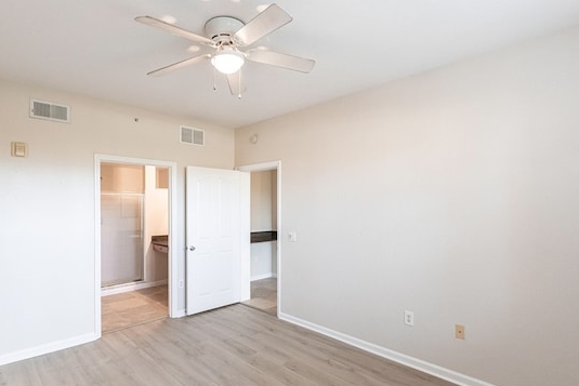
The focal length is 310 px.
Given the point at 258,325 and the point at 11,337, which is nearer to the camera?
the point at 11,337

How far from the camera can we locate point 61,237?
306 centimetres

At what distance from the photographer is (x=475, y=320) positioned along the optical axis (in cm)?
251

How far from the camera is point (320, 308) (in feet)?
11.7

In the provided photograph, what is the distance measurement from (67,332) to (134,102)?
2567 mm

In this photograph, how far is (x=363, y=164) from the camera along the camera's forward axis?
3.27m

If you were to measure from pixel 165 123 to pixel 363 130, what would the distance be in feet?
8.04

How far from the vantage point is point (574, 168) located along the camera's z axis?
7.15ft

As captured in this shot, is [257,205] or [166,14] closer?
[166,14]

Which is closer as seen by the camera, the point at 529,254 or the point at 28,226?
the point at 529,254

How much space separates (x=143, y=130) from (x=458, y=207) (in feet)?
11.4

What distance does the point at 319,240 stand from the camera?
3.60m

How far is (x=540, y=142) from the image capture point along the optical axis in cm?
230

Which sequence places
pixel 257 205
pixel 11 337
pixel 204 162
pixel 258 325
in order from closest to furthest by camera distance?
pixel 11 337, pixel 258 325, pixel 204 162, pixel 257 205

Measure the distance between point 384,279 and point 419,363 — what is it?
77cm

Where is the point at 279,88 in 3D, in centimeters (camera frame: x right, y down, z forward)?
(-11, -105, 320)

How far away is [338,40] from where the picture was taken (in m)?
2.32

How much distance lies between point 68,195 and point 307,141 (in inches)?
105

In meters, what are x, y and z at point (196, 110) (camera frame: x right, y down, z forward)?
(-1.16, -1.01, 3.87)

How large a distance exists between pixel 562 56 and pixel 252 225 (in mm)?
4776

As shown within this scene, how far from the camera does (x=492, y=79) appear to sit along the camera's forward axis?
2.52 m

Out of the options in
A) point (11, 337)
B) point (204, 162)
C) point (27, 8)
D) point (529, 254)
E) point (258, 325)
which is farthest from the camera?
point (204, 162)

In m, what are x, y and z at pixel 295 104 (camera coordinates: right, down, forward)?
(0.07, -1.02, 3.70)
